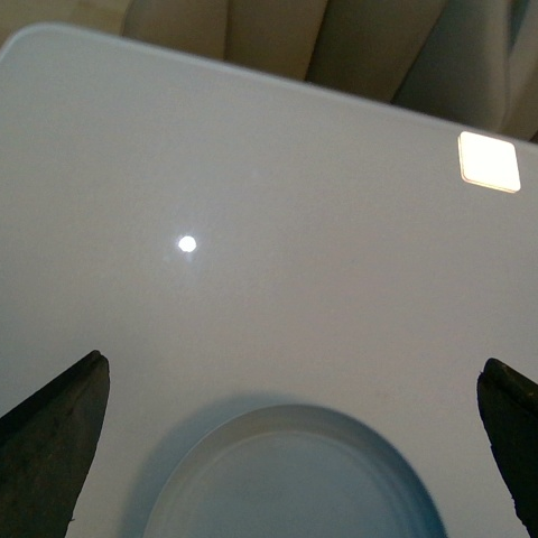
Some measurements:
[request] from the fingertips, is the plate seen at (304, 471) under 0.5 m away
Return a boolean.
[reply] True
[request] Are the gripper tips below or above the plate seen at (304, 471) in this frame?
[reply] Above
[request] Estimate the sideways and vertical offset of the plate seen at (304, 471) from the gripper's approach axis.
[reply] 0.030 m right, then 0.210 m down
